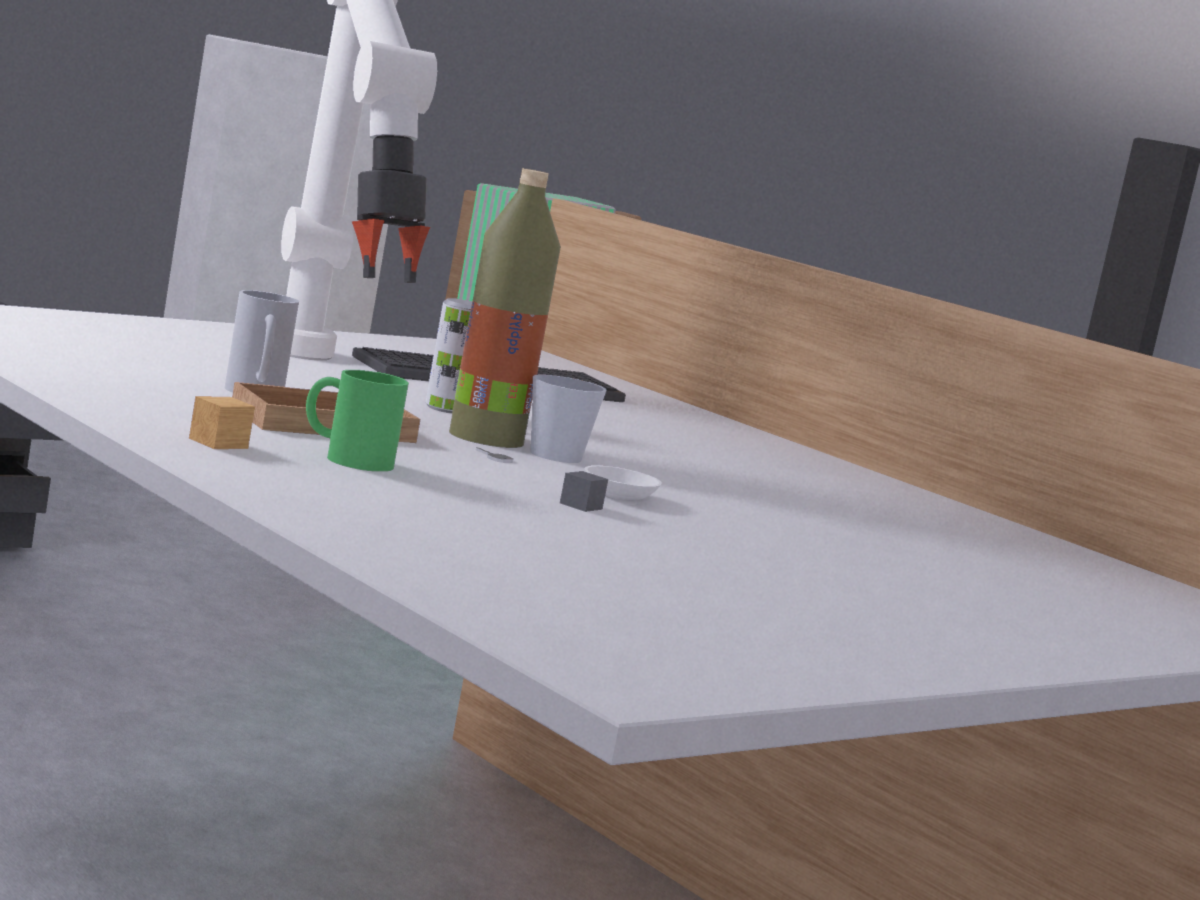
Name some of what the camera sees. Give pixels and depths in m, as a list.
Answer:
- cube (583,491): 1.958 m
- mug (362,418): 1.941 m

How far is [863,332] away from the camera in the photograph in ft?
8.391

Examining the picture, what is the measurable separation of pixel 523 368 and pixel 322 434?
296mm

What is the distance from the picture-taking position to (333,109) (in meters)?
2.490

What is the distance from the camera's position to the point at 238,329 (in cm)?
221.5

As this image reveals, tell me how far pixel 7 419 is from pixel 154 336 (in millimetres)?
1175

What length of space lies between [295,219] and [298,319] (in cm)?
13.1

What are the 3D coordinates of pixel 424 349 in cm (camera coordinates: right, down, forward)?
(-25.6, -14.6, 283.2)

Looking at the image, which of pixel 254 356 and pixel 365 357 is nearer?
pixel 254 356

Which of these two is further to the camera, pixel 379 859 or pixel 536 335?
pixel 379 859

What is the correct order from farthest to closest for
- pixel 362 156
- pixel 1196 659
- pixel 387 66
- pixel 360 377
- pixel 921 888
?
1. pixel 362 156
2. pixel 921 888
3. pixel 387 66
4. pixel 360 377
5. pixel 1196 659

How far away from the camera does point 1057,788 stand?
2.311 m

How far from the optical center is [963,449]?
2429mm

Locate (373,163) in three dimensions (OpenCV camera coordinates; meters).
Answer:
(-0.259, -0.327, 2.223)

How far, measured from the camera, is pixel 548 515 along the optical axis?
1.911m

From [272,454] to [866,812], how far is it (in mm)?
1011

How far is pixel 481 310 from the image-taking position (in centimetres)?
218.8

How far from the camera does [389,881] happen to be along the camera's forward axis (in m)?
2.613
